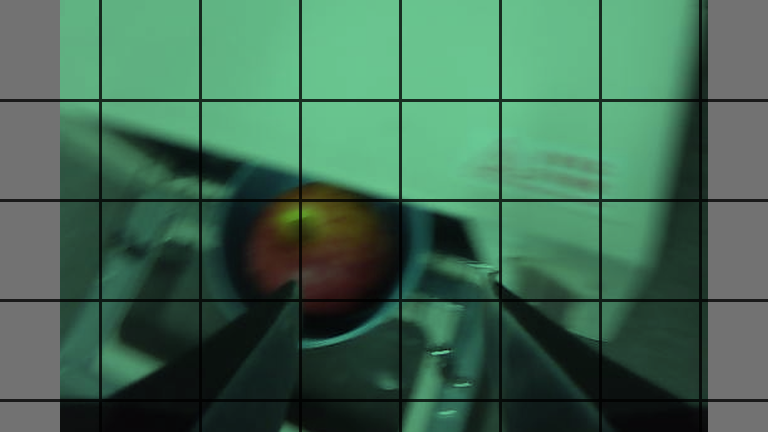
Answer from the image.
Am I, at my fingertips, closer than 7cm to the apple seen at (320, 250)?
no
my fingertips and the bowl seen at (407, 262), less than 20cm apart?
yes
